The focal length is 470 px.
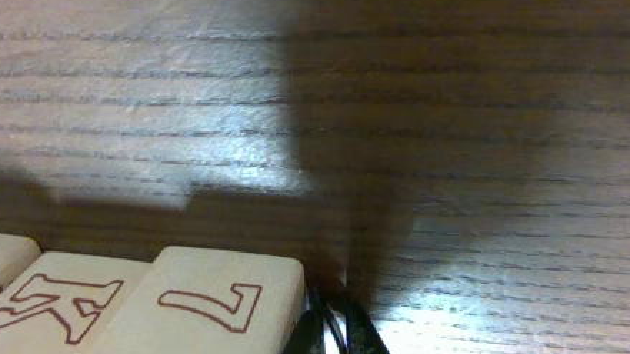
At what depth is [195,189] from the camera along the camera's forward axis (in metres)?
0.087

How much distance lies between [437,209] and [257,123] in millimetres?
34

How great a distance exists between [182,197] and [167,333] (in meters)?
0.025

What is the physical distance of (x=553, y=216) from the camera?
0.252 feet

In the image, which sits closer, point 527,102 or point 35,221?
point 527,102

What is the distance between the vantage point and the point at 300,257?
0.090m

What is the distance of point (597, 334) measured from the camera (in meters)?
0.087

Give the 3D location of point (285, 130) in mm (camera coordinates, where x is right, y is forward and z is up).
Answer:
(-5, 78, 8)

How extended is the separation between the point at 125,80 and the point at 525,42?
2.51 inches

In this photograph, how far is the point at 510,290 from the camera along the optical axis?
0.280 ft

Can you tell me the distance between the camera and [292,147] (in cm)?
7.9

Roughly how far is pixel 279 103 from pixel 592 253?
2.32 inches

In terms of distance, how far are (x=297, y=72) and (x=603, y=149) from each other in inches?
1.91

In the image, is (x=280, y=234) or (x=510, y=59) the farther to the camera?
(x=280, y=234)

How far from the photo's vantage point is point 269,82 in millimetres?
75

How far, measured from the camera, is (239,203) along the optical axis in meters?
0.087

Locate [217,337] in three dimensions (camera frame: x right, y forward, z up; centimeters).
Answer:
(-1.6, 7.5, -2.6)

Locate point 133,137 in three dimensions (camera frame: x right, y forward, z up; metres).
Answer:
(-0.033, 0.084, 0.007)

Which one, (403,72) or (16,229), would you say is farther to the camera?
(16,229)

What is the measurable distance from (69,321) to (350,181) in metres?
0.057

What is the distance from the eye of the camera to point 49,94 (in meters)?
0.083
